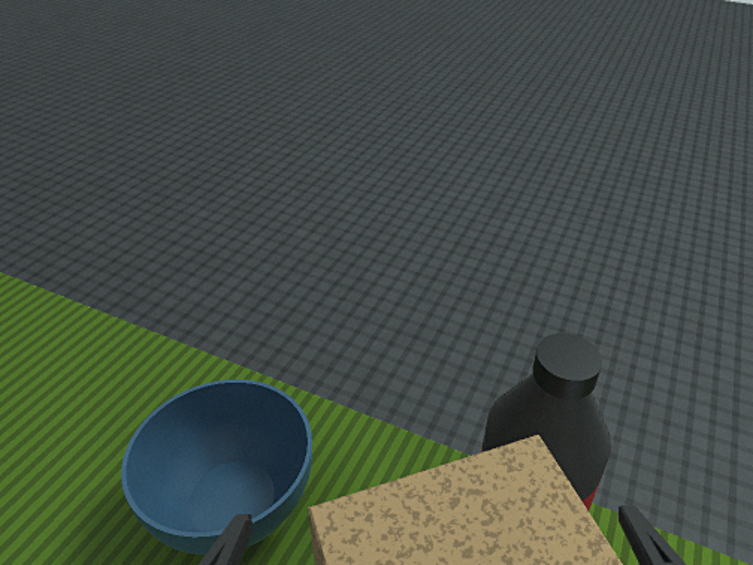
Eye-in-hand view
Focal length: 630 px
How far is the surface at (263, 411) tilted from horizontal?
73 deg
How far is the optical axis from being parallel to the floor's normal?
50 deg
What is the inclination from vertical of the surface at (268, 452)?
45 deg
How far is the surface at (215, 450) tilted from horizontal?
44 deg
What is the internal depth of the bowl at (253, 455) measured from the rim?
2.1 inches
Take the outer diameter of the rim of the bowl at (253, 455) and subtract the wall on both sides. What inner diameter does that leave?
4.3 inches
